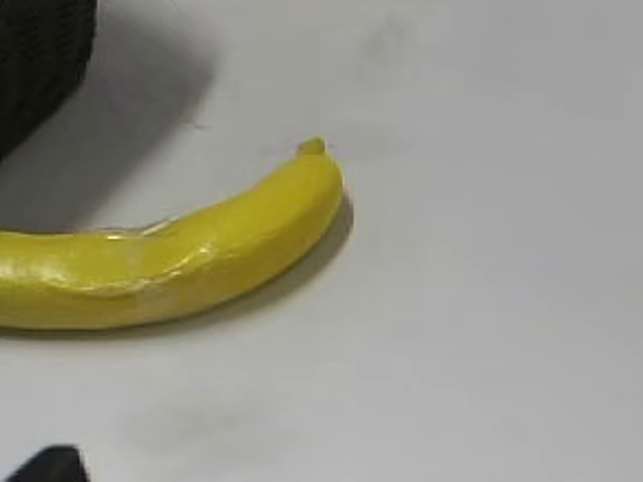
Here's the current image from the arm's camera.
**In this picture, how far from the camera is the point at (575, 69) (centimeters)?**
The point at (575, 69) lies at roughly 46.3 centimeters from the camera.

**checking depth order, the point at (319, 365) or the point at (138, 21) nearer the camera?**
Out of the point at (319, 365) and the point at (138, 21), closest to the camera is the point at (319, 365).

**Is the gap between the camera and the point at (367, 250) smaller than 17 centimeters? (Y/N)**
N.

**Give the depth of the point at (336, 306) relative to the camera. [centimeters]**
From the lens, the point at (336, 306) is about 38.8 centimeters away.

